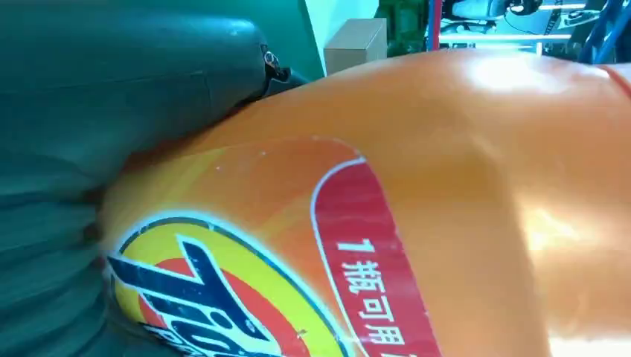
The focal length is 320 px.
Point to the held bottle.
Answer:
(417, 209)

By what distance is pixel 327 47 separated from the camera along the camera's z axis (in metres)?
0.87
